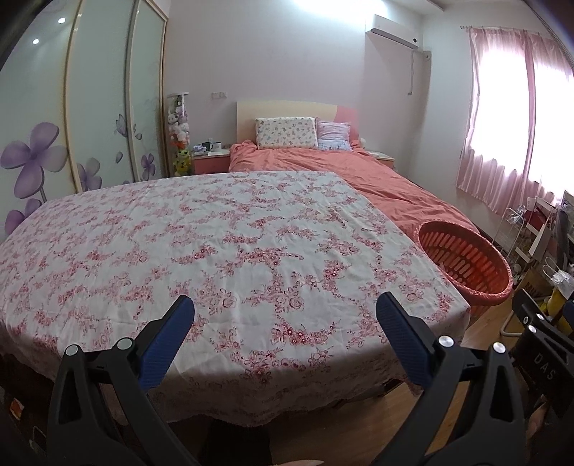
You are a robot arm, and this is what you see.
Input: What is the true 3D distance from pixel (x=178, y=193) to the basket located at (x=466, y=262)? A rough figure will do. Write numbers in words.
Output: Eighty centimetres
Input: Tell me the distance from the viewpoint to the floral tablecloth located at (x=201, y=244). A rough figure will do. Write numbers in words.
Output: Thirty-four centimetres
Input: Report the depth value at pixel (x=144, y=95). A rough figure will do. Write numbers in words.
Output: One hundred fifty-one centimetres
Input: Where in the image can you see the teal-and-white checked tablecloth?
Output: Not in view
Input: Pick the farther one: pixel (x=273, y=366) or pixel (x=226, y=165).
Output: Pixel (x=226, y=165)
